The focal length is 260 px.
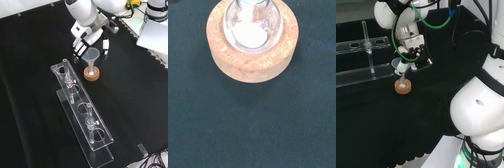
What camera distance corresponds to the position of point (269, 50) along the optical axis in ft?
0.713

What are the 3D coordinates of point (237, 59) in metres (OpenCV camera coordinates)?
(-0.012, -0.020, 0.214)

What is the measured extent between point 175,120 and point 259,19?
0.108 metres

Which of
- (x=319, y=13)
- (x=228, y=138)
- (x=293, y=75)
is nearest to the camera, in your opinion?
(x=228, y=138)

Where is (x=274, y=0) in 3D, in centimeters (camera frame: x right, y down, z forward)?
(2.1, -7.6, 23.7)

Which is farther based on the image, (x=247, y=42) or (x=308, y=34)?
(x=308, y=34)

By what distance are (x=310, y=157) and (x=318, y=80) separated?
0.068m

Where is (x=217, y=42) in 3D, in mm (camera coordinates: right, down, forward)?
(-29, -35, 219)

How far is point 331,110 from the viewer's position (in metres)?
0.230

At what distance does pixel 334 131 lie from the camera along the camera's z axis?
8.77 inches

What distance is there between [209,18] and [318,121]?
0.129m

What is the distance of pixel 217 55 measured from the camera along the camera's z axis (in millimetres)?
217

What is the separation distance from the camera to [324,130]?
0.732ft

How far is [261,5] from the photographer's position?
0.622 feet

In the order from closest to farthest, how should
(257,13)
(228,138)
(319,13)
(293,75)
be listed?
(257,13), (228,138), (293,75), (319,13)

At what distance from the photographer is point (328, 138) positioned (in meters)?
0.220

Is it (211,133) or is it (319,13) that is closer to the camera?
(211,133)

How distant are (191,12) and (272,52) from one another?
100 mm

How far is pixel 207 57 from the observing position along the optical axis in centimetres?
24.5

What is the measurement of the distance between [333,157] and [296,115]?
0.147 feet

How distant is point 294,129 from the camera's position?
22.3 cm

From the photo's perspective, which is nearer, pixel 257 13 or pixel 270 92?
pixel 257 13

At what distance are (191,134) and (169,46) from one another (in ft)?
0.282
